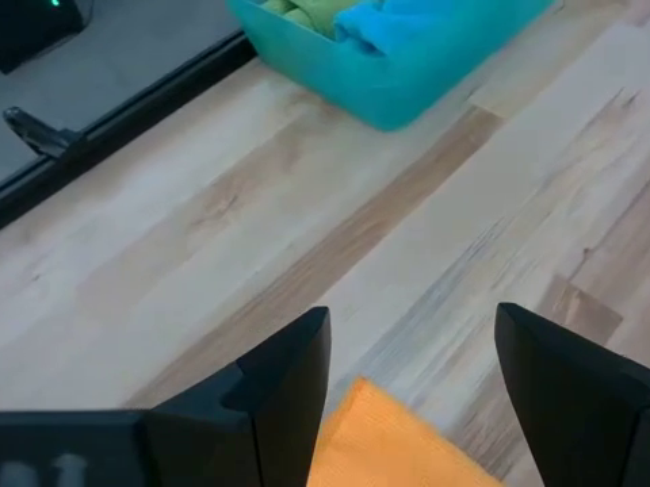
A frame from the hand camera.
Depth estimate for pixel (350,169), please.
around 30.6 cm
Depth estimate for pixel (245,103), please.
around 37.1 cm
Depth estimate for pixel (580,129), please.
around 28.0 cm
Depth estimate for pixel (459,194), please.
around 27.4 cm
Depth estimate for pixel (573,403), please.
around 6.7 cm
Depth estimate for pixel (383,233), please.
around 27.1 cm
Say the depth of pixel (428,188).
around 28.2 cm
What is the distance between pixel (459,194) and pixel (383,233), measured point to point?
around 5.6 cm
